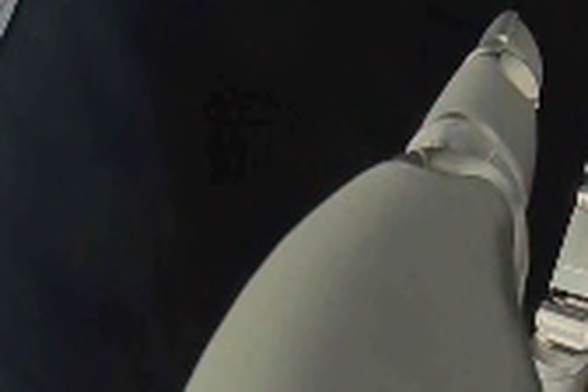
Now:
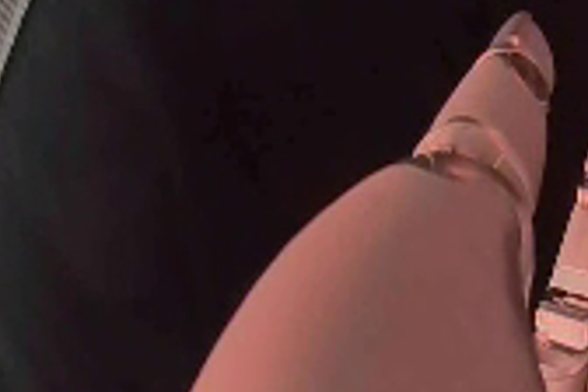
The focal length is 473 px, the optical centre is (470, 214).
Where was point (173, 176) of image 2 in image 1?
[158, 181]
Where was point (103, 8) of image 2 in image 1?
[97, 3]
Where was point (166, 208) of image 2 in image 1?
[149, 212]
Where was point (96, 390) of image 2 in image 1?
[71, 384]
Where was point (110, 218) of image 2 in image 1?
[93, 215]
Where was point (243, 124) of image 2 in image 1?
[229, 137]
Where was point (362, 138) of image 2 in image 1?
[345, 164]
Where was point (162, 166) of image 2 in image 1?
[148, 169]
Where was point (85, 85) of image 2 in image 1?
[75, 79]
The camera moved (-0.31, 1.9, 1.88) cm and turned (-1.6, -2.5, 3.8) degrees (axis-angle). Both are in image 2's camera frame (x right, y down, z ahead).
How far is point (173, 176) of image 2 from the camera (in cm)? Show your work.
Match in image 1: (158, 181)
Lens distortion: too large to triangulate
Depth: about 65.6 cm
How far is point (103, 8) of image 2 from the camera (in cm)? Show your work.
Match in image 1: (97, 3)
Lens distortion: too large to triangulate
Depth: about 76.8 cm
